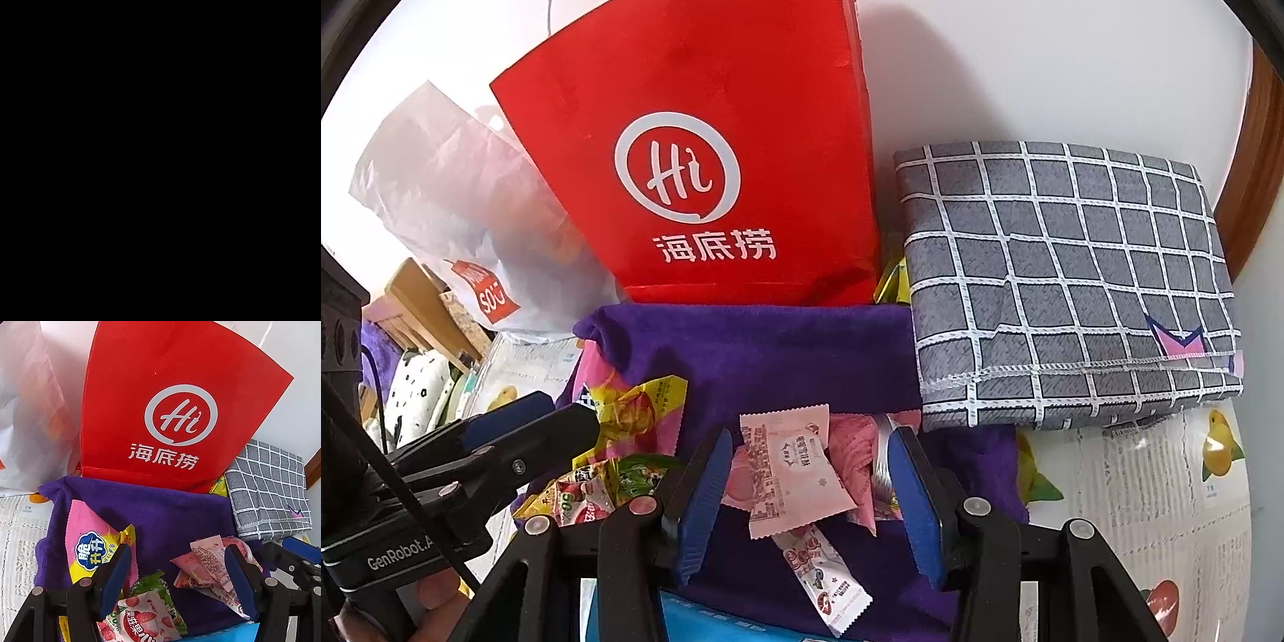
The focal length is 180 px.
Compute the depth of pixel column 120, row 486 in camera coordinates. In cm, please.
25.4 centimetres

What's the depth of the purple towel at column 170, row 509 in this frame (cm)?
28.4 centimetres

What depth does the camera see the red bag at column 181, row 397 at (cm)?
17.3 centimetres

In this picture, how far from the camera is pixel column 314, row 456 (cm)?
45.6 centimetres

